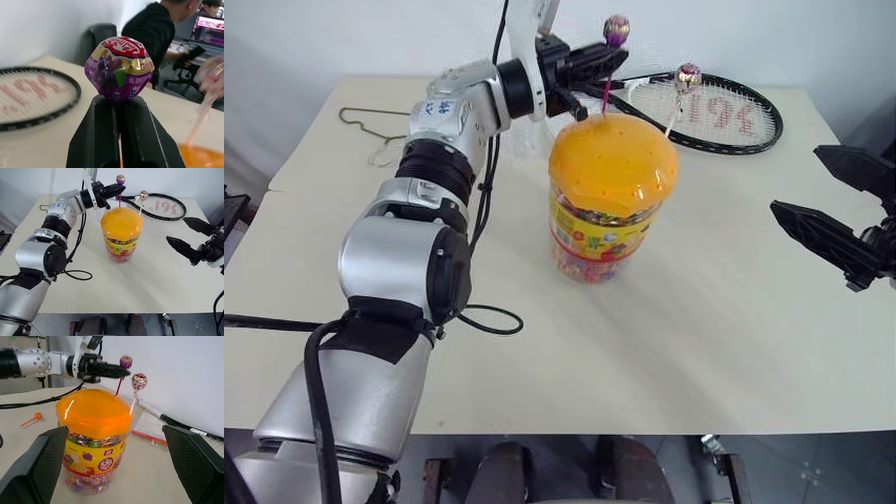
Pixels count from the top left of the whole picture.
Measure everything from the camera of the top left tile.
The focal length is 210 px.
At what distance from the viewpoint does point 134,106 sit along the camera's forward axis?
0.266 feet

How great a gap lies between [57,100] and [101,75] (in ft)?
1.50

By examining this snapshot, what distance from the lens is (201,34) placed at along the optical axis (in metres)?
1.54

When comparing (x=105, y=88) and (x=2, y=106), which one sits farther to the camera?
(x=2, y=106)

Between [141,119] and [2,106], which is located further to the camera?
[2,106]

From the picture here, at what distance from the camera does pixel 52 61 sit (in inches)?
29.74

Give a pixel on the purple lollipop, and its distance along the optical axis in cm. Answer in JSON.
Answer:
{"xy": [120, 68], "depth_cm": 7.9}

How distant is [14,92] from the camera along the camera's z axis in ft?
1.66

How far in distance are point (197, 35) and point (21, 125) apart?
1.48 metres

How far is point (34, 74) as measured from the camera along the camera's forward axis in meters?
0.61

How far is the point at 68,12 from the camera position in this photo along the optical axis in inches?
32.34

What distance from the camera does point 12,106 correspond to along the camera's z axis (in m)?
0.46

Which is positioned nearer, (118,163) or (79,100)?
(118,163)

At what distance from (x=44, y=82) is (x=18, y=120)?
7.07 inches

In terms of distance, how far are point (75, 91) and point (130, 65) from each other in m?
0.51

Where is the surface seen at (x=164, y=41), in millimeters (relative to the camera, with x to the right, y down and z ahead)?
(222, -181, 897)

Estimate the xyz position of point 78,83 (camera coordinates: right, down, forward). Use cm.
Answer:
(-10.2, -0.2, 63.0)

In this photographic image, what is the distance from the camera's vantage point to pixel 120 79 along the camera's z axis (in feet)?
0.26
